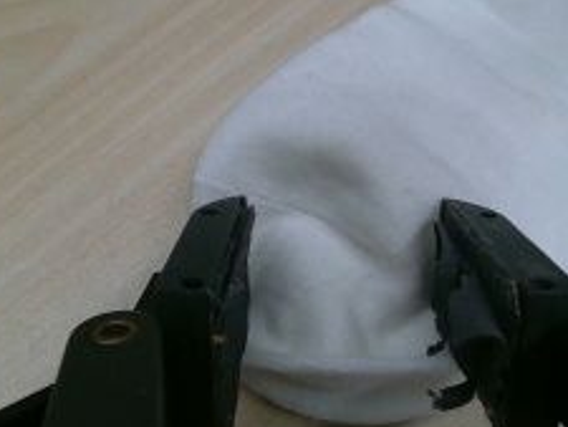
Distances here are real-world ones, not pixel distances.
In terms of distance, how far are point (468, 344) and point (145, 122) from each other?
9.3 centimetres

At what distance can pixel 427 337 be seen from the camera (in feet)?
0.30

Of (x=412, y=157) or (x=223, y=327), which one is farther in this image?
(x=412, y=157)

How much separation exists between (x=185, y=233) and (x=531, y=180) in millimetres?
73

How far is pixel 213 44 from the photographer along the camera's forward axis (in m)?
0.14

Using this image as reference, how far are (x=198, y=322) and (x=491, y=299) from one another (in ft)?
0.13

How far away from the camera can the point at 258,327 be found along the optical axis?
94mm

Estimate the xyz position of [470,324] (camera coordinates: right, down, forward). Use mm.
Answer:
(26, 15, 75)

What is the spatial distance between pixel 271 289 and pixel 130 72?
7.6 centimetres

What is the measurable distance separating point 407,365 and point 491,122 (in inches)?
2.38

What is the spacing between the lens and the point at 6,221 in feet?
0.40

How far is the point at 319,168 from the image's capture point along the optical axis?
0.346 feet

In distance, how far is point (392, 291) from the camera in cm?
9.6

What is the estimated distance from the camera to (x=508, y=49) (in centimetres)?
13.5

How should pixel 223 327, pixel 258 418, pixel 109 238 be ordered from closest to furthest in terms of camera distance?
pixel 223 327
pixel 258 418
pixel 109 238

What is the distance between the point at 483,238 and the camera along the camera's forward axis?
0.270ft

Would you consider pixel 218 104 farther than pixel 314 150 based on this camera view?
Yes

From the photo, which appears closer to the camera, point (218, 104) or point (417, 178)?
point (417, 178)

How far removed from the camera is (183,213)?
11.8 centimetres

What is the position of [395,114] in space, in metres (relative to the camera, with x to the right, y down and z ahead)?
(0.024, -0.021, 0.116)

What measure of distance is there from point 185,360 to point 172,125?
7.7 centimetres

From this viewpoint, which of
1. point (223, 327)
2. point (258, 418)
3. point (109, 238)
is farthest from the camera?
point (109, 238)

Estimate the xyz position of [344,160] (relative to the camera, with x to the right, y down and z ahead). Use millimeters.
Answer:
(12, -10, 105)
